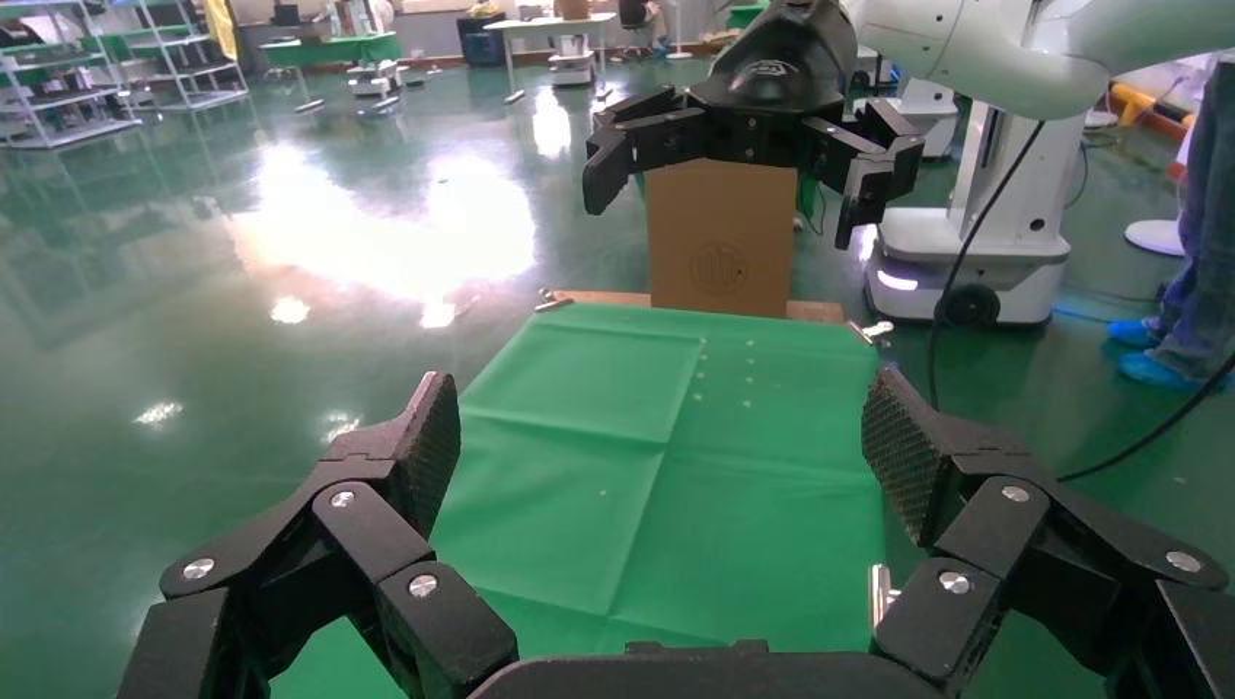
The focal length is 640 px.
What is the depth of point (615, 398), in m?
0.921
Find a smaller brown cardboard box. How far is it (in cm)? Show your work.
Location: (718, 203)
Opposite edges: (648, 234), (792, 241)
Apparent size = √((792 - 648)² + (241 - 234)²) = 144 px
Actual size ≈ 39.2 cm
Distance = focal length · actual size / apparent size = 640 · 39.2 / 144 = 174.2 cm
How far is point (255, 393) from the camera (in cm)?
212.3
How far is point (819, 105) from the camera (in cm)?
30.5
